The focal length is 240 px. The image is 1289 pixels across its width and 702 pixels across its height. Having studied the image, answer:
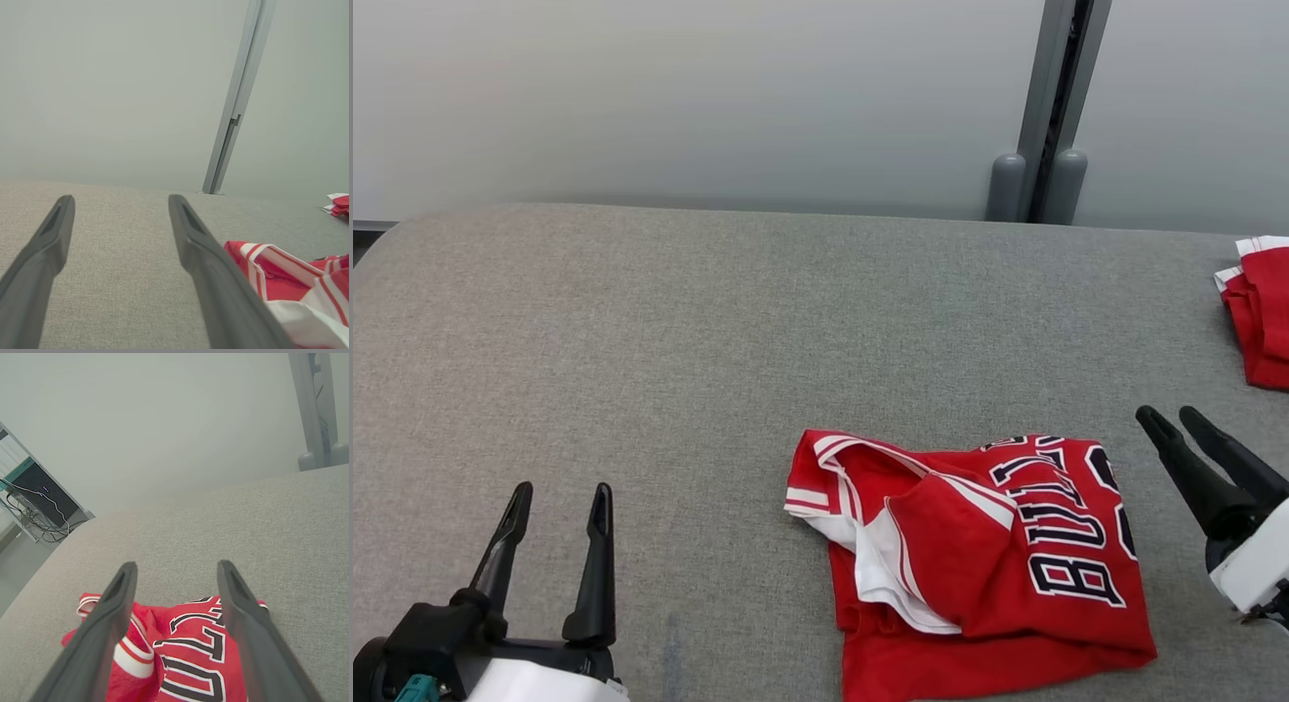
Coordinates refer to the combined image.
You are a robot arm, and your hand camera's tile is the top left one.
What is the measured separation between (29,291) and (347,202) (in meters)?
0.610

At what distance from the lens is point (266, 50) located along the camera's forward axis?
738 millimetres

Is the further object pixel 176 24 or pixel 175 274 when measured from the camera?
pixel 176 24

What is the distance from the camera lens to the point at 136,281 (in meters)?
0.252

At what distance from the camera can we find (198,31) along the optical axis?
0.681 m

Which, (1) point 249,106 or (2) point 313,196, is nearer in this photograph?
(1) point 249,106

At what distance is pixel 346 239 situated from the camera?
0.438 meters

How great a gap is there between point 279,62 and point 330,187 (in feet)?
1.598

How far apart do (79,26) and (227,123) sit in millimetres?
514

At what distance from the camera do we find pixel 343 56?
784mm

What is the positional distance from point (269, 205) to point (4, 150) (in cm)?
76.8

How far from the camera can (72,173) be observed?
0.753m

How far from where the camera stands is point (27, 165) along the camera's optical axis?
71.1 cm

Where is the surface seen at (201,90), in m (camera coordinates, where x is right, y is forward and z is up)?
(0.076, 0.741, 0.249)

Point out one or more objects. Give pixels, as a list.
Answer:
- garment (326, 286)

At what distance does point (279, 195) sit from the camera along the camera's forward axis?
932 millimetres

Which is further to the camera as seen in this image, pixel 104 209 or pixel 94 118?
pixel 94 118

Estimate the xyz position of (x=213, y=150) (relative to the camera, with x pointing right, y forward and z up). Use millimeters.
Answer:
(125, 821, 76)
